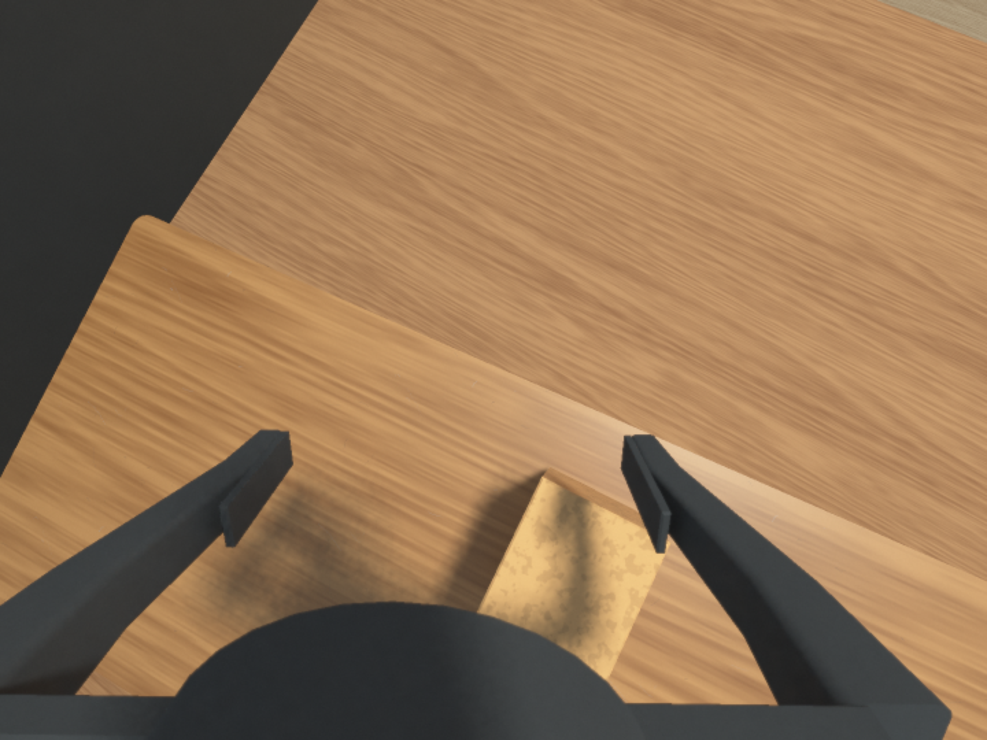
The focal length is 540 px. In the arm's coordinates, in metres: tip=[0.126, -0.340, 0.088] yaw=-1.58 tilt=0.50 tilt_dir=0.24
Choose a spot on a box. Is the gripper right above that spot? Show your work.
Box: pixel (576, 570)
Spot straight below the gripper: (510, 448)
Gap right in the picture: about 0.032 m
Gap up in the picture: about -0.041 m
Picture right, in the arm's axes = (cos(yaw), sin(yaw)) = (cos(-1.58), sin(-1.58)) = (-0.009, -1.000)
Picture up, in the arm's axes = (-sin(yaw), cos(yaw)) = (1.000, -0.009)
Move = gap right * picture right + gap up * picture up = 0.032 * (-0.009, -1.000) + (-0.041) * (1.000, -0.009) = (-0.041, -0.032) m
Target = tip + move = (0.126, -0.340) + (-0.041, -0.032) = (0.085, -0.372) m
Length of the move = sqrt((-0.041)^2 + (-0.032)^2) = 0.052 m
Lined up (within 0.02 m)? 0.052 >= 0.02, so no
